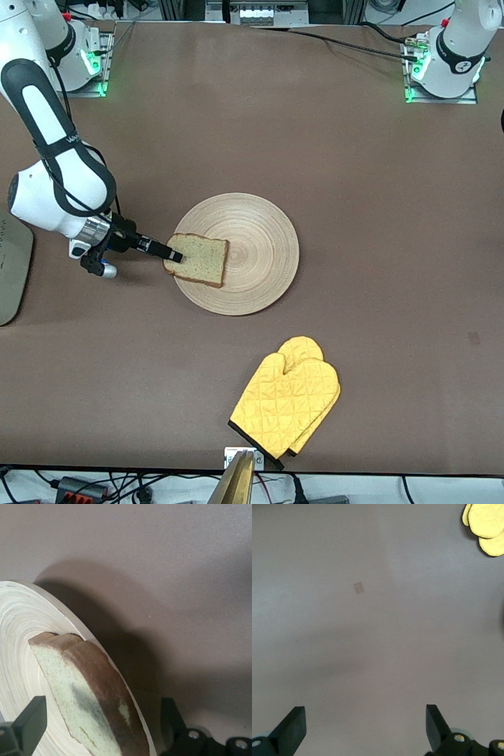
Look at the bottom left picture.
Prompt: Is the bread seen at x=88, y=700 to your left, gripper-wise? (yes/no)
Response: yes

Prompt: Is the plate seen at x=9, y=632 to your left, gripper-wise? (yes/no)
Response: yes

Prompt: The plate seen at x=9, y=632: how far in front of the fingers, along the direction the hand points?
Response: That'd be 13.6 cm.

